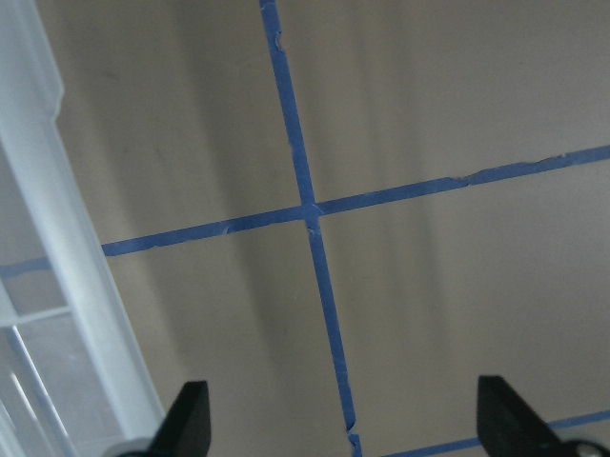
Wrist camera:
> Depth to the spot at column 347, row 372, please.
36.5 cm from the camera.
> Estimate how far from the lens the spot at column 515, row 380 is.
The camera is 37.7 cm from the spot at column 515, row 380.
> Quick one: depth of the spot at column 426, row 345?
36.1 cm.
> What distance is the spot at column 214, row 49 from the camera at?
I'd say 28.4 cm.
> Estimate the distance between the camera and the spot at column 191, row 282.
The camera is 33.3 cm from the spot at column 191, row 282.
